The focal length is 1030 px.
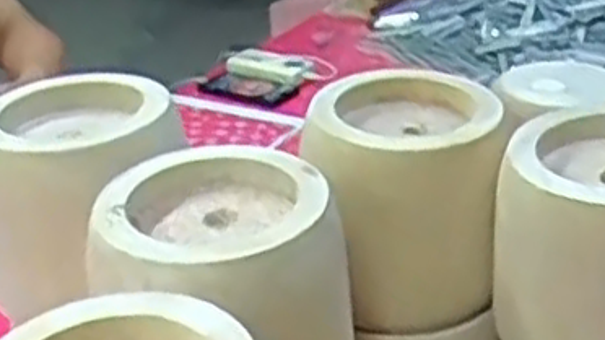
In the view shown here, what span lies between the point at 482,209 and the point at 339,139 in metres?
0.10

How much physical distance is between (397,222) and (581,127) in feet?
0.40

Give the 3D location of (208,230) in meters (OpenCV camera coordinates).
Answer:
(-0.048, 0.031, 0.547)

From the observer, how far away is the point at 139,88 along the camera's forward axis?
66.9cm

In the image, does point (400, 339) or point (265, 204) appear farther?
point (400, 339)

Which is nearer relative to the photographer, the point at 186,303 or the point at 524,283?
the point at 186,303

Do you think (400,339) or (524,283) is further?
(400,339)

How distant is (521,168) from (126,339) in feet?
0.75

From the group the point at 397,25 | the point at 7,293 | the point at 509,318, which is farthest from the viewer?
the point at 397,25

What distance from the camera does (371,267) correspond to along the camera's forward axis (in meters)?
0.62

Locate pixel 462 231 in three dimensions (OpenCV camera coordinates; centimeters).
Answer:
(9.6, 3.7, 61.5)

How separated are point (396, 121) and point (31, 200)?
22.4 cm

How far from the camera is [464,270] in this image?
0.62 meters

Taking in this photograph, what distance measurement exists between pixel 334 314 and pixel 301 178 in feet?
0.25

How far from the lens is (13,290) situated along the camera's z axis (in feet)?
2.16

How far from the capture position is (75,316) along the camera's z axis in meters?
0.45

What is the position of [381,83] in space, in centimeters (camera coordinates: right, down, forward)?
(5.3, -5.7, 68.2)

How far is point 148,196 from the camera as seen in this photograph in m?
0.57

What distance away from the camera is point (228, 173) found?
57.7 cm

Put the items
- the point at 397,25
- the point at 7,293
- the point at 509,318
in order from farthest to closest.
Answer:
the point at 397,25, the point at 7,293, the point at 509,318

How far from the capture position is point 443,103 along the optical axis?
0.67 m

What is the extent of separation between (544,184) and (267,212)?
14.8 cm

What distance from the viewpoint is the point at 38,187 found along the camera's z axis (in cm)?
61.5
